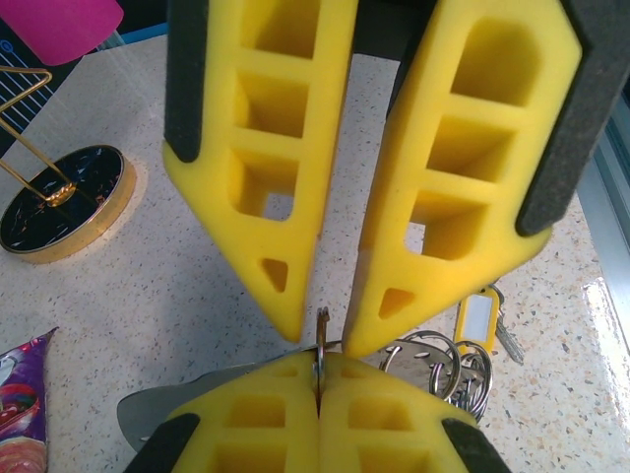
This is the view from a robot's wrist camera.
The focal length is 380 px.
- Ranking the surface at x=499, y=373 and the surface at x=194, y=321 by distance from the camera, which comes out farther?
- The surface at x=194, y=321
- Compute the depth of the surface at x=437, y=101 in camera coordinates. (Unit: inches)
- Approx. 2.1 inches
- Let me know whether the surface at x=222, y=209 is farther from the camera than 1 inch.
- Yes
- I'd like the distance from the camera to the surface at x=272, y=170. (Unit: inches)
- Approx. 2.5 inches
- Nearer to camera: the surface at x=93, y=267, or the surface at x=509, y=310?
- The surface at x=509, y=310
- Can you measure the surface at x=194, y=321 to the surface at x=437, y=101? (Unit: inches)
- Approx. 11.1 inches
